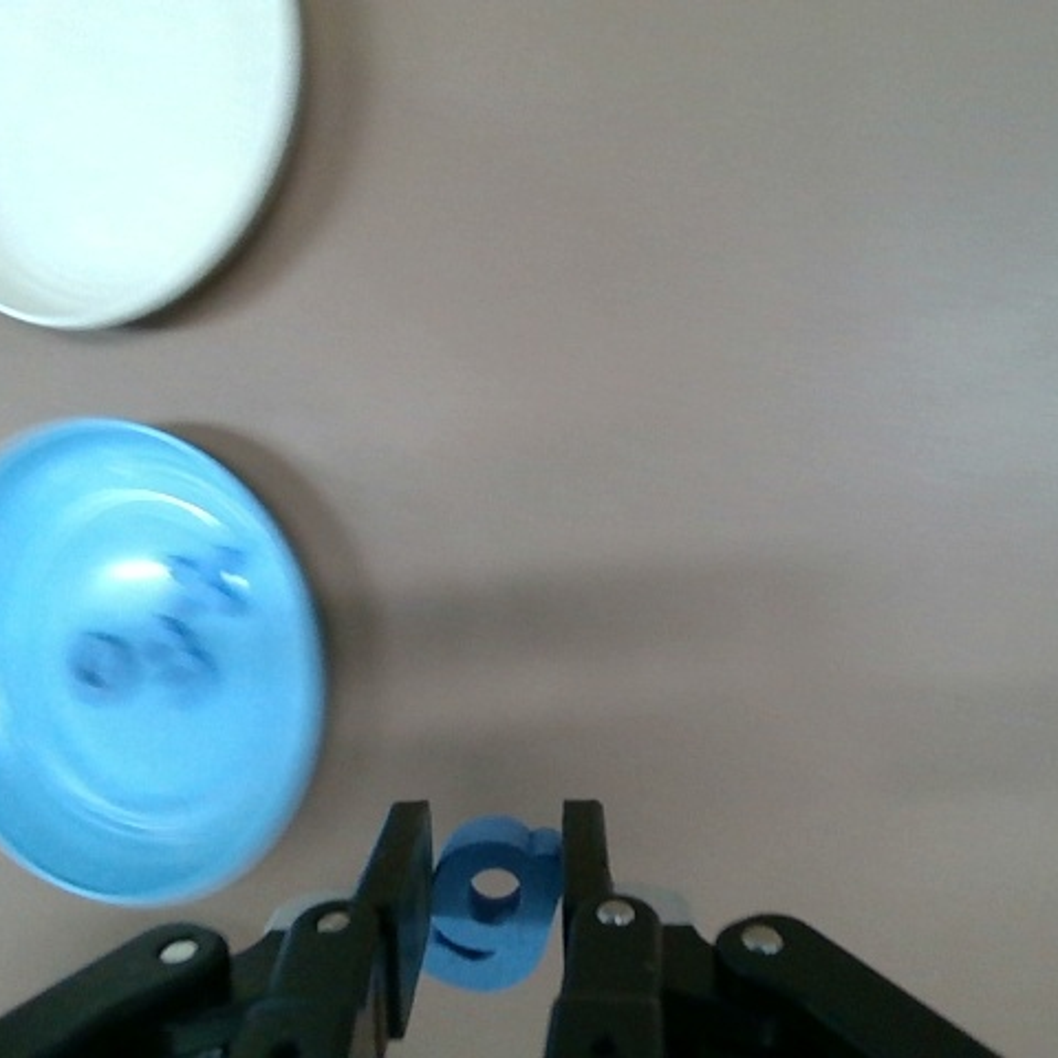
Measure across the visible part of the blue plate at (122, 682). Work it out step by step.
Physical span ≈ 18.8 cm
Edge pixels: (121, 422), (121, 902)
Apparent span = 902 - 422 = 480 px
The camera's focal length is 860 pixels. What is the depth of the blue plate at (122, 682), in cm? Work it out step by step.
Depth = focal length * physical span / apparent span = 860 * 18.8 / 480 = 33.7 cm
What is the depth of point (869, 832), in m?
0.29
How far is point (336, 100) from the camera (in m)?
0.32
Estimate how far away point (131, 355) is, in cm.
35.0
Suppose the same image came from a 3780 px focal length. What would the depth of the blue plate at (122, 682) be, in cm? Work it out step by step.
Depth = focal length * physical span / apparent span = 3780 * 18.8 / 480 = 148.1 cm
